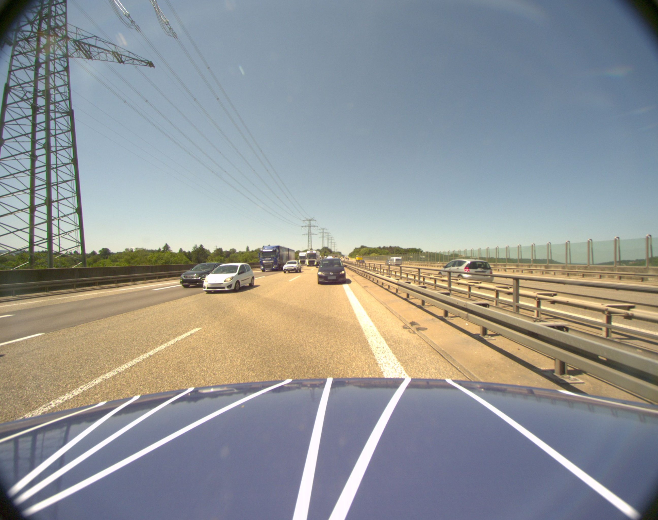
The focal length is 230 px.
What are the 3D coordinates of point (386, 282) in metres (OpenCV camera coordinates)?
(2.24, 0.81, 9.17)

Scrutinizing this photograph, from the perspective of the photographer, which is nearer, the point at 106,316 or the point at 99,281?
the point at 106,316

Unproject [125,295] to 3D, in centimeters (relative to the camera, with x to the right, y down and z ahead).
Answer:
(-1129, 180, 1270)

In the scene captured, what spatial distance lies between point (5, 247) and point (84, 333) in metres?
45.2

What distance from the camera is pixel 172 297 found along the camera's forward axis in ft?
37.1

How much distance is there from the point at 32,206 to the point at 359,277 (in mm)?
50255

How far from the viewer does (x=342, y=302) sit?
874 cm

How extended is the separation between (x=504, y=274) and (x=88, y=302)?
745 inches

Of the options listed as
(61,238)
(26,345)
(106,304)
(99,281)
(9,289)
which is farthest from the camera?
(61,238)

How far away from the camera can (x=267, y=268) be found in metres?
33.5

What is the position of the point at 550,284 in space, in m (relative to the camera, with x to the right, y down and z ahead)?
(8.18, 0.82, 8.59)

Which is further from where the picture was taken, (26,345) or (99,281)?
(99,281)

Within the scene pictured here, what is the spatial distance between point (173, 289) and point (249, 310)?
986 cm

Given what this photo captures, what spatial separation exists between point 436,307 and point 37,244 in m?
55.5

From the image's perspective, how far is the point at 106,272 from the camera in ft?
55.7

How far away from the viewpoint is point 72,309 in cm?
900

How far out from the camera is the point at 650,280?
1734 cm

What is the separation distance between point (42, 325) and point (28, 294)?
32.2 ft

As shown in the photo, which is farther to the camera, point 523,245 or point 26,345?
point 523,245

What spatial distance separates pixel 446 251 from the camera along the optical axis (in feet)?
161

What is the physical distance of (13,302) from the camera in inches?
428

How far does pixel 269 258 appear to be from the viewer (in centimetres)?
3360

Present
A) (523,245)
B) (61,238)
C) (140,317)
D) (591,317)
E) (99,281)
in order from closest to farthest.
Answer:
(591,317)
(140,317)
(99,281)
(523,245)
(61,238)
